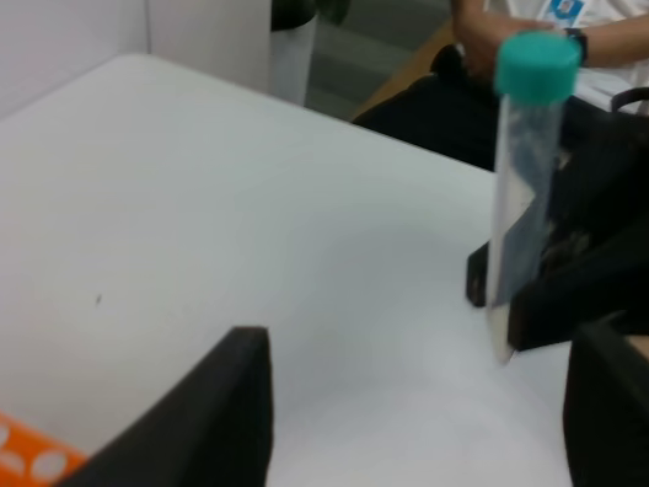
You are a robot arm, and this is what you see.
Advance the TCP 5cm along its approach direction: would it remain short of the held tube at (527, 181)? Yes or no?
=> Yes.
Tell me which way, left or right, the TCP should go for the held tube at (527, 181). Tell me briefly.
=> For the held tube at (527, 181), it's right.
